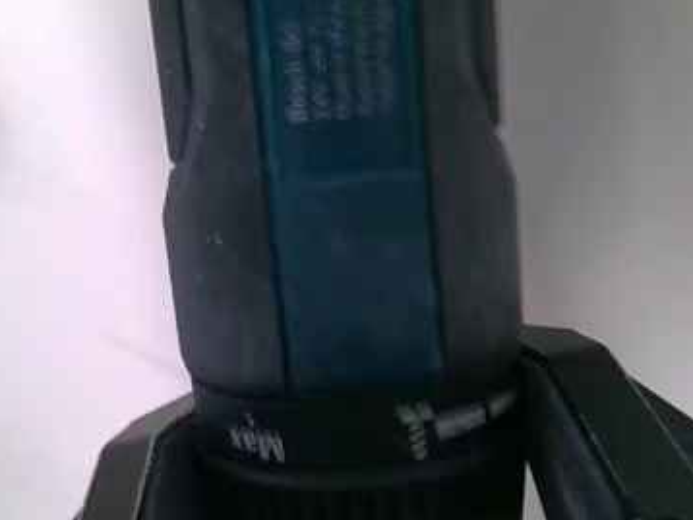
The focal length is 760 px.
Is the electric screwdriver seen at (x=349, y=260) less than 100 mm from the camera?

yes

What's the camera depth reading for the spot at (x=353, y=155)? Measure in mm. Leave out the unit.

67

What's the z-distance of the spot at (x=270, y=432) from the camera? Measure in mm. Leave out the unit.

72

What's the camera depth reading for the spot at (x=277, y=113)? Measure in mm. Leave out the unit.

66

